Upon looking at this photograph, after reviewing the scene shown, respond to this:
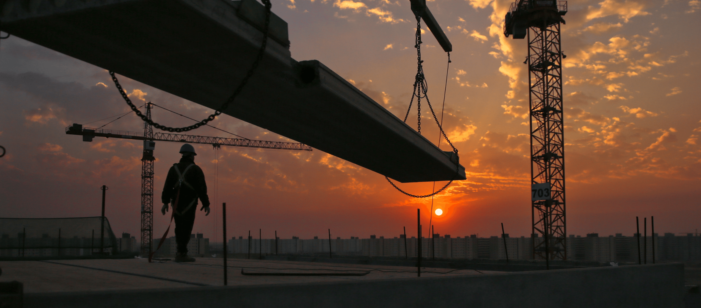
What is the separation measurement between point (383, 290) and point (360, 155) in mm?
6976

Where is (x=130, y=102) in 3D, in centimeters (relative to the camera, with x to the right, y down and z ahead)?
(-282, -65, 612)

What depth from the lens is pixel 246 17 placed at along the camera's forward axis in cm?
625

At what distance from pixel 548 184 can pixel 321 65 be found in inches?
255

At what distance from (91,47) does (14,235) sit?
443 inches

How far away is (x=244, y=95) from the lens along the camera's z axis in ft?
26.3

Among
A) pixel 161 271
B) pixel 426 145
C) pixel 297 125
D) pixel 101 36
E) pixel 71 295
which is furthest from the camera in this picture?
pixel 426 145

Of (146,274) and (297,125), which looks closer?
(146,274)

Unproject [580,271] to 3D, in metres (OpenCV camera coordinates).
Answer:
(3.28, 1.68, 6.84)

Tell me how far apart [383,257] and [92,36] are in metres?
10.3

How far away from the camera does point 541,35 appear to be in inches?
2066

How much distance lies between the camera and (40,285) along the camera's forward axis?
4742 millimetres

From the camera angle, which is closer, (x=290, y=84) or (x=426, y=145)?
(x=290, y=84)

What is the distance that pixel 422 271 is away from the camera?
8086mm

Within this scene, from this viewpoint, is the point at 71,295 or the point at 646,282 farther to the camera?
the point at 646,282

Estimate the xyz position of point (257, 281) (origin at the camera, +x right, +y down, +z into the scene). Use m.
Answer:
(-1.04, 1.41, 5.31)

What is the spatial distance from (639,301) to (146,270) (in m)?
7.90

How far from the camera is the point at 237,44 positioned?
639cm

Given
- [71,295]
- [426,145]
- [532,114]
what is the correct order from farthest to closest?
[532,114] → [426,145] → [71,295]

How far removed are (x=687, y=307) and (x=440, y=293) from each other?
3624 centimetres

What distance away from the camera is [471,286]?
545 centimetres

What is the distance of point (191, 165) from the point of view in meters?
8.82

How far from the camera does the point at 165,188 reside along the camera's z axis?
8.80 meters
